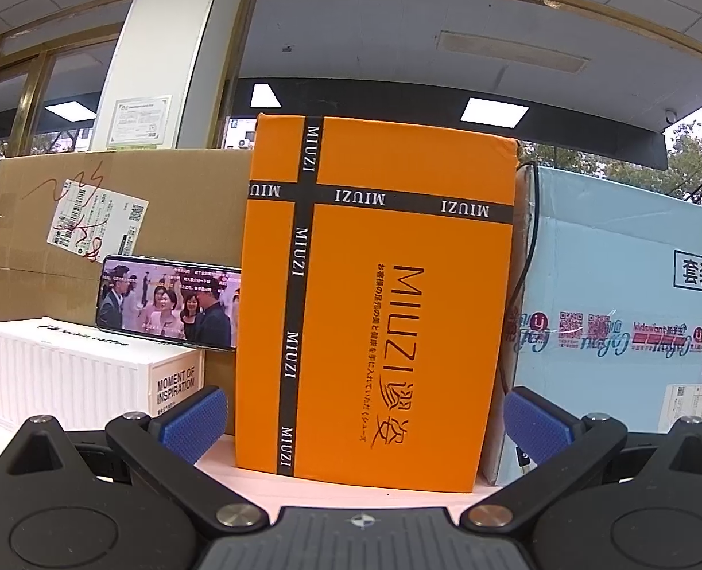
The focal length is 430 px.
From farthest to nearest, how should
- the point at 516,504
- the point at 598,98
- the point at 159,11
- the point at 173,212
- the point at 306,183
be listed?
the point at 598,98, the point at 159,11, the point at 173,212, the point at 306,183, the point at 516,504

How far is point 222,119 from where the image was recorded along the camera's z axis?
2138mm

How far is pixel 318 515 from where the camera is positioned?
61 mm

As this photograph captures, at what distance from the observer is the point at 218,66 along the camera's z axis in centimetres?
198.0

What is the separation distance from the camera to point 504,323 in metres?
0.348

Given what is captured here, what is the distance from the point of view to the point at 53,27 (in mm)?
2224

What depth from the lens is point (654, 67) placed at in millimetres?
2315

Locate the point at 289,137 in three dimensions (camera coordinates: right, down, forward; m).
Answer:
(-0.048, -0.112, 0.313)

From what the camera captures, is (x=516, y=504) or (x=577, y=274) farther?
(x=577, y=274)

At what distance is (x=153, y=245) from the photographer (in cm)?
39.9

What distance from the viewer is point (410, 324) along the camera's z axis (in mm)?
318

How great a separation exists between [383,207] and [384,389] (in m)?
0.137

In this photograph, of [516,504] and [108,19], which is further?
[108,19]

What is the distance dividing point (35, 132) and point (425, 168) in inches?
127.67

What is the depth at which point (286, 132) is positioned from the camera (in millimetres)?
313

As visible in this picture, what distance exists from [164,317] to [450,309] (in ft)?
0.846

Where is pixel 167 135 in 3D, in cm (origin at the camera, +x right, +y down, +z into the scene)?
(-80.6, -65.8, 168.9)

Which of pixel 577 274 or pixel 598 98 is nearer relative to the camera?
pixel 577 274

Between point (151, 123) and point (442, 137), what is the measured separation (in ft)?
5.881

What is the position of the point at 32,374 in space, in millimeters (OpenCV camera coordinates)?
(-275, 76, 290)

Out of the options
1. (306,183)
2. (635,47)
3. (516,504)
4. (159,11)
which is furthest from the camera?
(635,47)

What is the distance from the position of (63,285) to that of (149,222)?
0.434ft

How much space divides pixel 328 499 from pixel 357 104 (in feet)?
12.301
